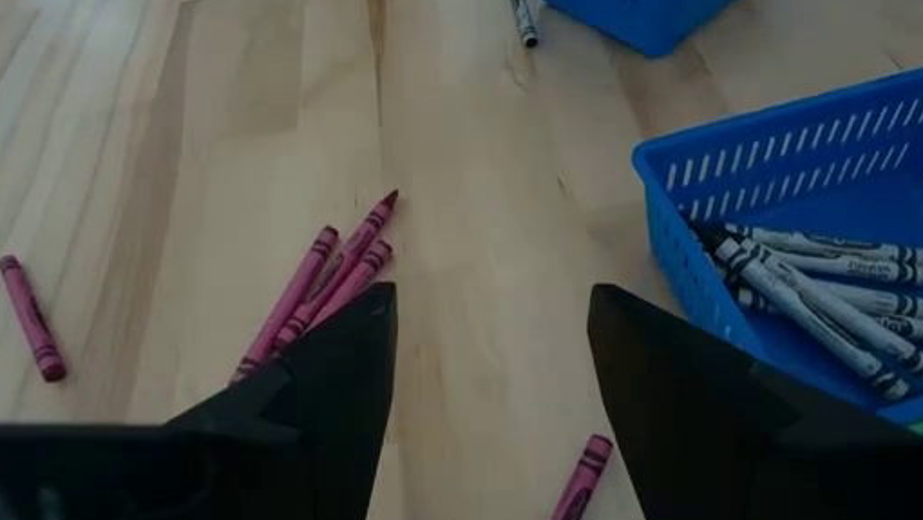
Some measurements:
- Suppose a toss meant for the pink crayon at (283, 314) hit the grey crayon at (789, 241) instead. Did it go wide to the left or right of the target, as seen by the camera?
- right
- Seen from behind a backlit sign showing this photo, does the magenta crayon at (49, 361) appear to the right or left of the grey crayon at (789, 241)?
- right
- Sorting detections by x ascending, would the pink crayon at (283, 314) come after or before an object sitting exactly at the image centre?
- before
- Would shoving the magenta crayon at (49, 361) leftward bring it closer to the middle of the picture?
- no
